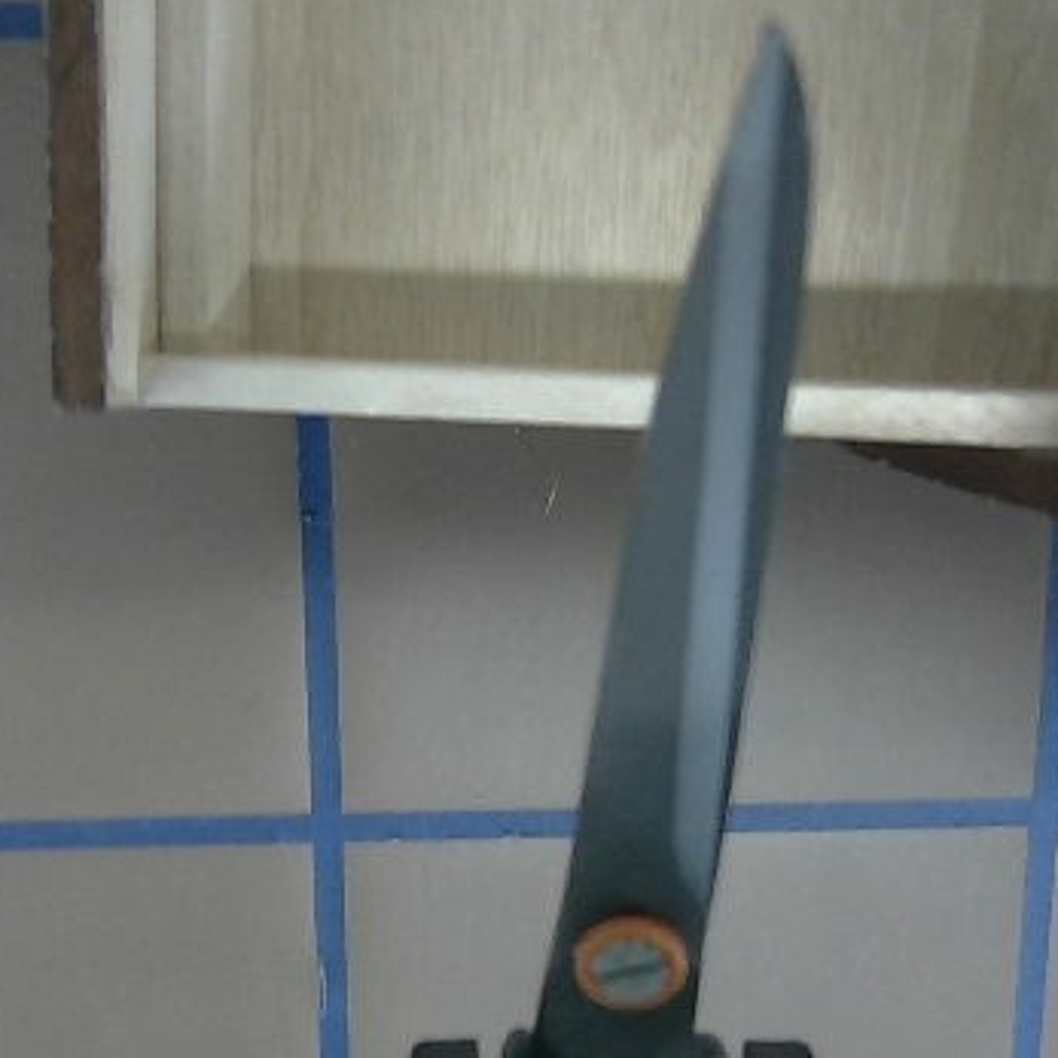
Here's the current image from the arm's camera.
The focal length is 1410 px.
In reality, the pivot screw seen at (629, 961) is 0.011 m wide.
The depth of the pivot screw seen at (629, 961) is 0.134 m.
